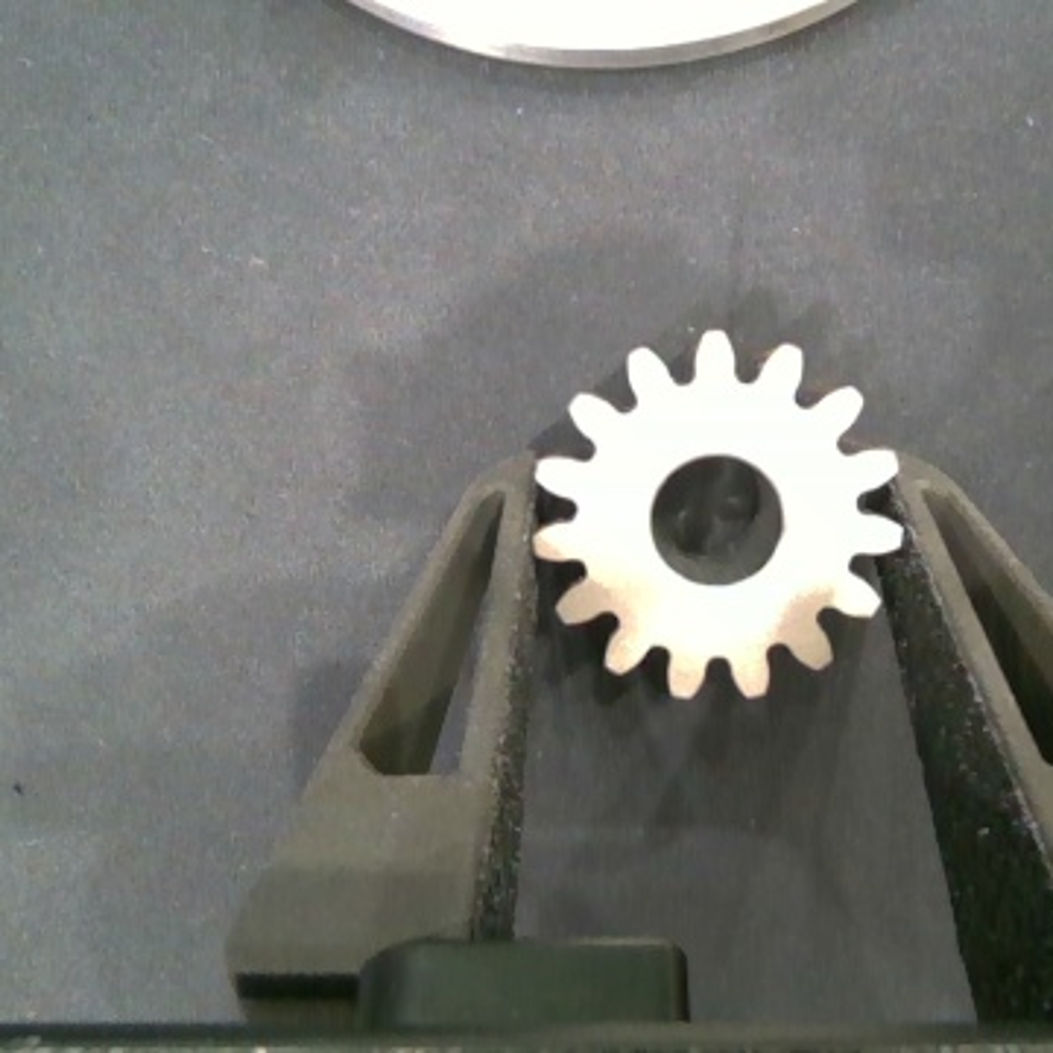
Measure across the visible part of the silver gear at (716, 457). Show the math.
Real span: about 3.8 cm
Edge pixels: (711, 331), (724, 659)
Apparent span = sqrt((724 - 711)^2 + (659 - 331)^2) = 328 px
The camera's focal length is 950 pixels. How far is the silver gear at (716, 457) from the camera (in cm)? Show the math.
Distance from the camera = focal length * real span / apparent span = 950 * 3.8 / 328 = 11.0 cm
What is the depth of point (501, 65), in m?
0.12
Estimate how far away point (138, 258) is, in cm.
12.6
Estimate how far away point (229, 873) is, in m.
0.14
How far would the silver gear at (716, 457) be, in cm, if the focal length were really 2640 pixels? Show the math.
Distance from the camera = focal length * real span / apparent span = 2640 * 3.8 / 328 = 30.6 cm
